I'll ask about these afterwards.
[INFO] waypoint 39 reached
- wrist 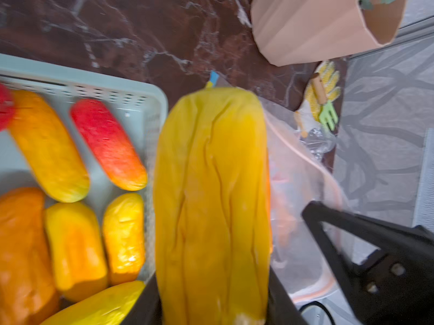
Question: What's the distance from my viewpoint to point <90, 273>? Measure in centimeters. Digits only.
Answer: 21.6

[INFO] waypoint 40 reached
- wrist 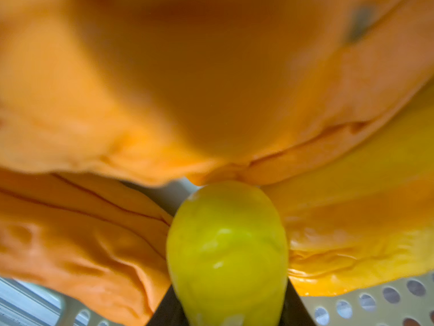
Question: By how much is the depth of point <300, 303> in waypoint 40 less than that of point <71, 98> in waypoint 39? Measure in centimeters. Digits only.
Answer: 15.1

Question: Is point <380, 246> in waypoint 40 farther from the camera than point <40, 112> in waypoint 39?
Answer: no

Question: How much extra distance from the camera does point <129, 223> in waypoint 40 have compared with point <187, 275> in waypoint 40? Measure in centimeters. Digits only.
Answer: 3.4

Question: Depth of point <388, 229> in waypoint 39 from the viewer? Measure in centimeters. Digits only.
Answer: 13.5

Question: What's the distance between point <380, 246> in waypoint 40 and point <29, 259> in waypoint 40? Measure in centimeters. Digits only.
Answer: 14.8

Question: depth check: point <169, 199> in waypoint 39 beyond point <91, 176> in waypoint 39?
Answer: no

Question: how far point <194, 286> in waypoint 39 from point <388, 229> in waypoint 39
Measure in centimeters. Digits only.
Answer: 15.1

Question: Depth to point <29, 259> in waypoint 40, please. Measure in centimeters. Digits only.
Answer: 8.2

